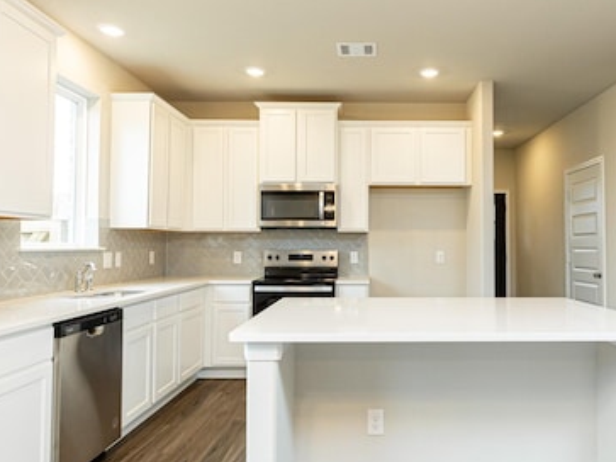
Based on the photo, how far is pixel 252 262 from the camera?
5.13 m

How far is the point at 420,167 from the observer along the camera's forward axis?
4.70 m

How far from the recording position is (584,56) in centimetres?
364

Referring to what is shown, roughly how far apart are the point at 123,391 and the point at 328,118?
288 cm

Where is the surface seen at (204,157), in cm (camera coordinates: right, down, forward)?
(-97, -72, 494)

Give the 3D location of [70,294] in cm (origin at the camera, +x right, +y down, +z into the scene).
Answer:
(-155, 43, 347)

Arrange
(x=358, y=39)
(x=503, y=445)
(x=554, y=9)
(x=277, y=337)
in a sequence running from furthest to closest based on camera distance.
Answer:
(x=358, y=39), (x=554, y=9), (x=503, y=445), (x=277, y=337)

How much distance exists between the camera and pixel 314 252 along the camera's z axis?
4.99 metres

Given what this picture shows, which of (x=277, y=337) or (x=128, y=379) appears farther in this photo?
(x=128, y=379)

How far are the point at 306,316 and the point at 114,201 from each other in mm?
2546

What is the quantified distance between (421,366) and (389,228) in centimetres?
292

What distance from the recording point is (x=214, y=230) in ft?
16.1

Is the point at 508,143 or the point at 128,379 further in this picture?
the point at 508,143

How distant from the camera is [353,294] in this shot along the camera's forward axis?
4.52 meters

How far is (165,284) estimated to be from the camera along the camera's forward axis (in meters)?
4.14

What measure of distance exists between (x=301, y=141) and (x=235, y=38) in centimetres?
127

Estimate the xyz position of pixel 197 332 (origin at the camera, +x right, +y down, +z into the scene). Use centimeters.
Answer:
(-92, 87, 436)

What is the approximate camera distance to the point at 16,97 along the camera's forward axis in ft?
8.76

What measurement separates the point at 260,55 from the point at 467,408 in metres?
3.01

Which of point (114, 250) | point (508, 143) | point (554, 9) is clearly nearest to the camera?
point (554, 9)

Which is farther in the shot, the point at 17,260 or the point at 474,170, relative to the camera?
the point at 474,170

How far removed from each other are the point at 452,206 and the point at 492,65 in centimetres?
159

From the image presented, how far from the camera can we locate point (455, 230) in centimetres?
500
